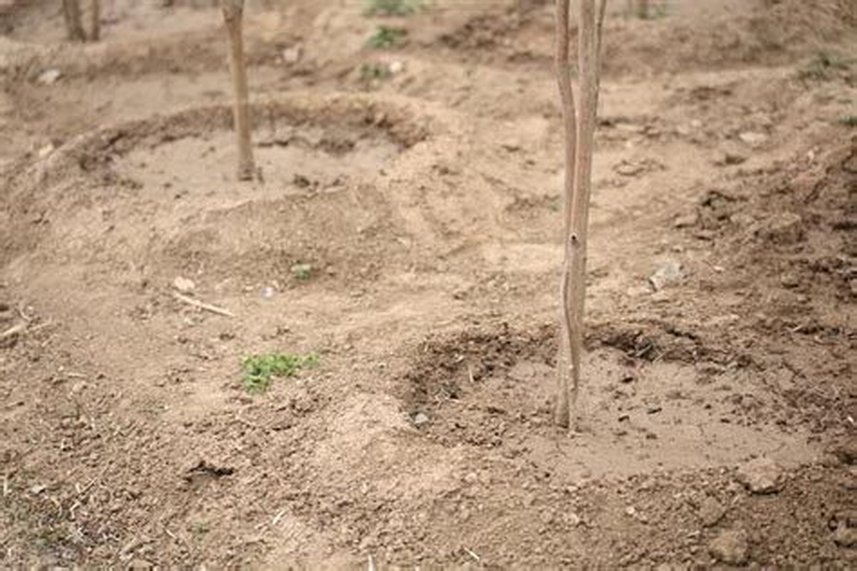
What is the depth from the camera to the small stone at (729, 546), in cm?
340.2
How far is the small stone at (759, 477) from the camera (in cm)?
366.6
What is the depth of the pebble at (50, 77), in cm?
794.1
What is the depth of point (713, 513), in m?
3.537
